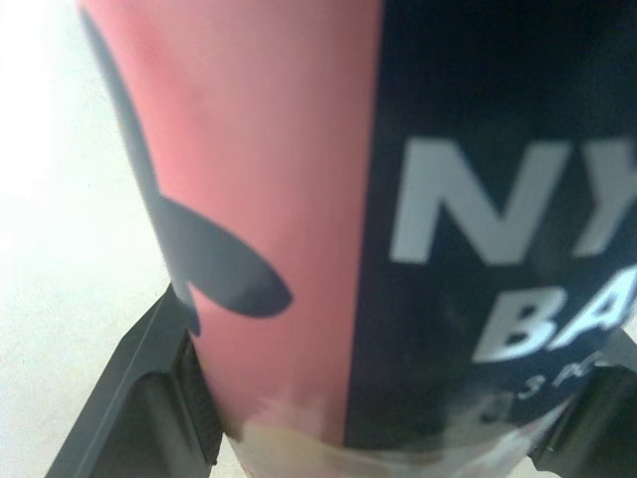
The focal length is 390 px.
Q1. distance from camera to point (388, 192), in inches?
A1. 1.7 in

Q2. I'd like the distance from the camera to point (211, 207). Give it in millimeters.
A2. 51 mm

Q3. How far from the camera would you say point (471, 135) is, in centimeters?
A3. 4.0 cm

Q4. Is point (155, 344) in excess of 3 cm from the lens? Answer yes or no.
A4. yes

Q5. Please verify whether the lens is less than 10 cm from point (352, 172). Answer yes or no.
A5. yes

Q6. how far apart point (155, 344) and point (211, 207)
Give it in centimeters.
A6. 2.6 cm

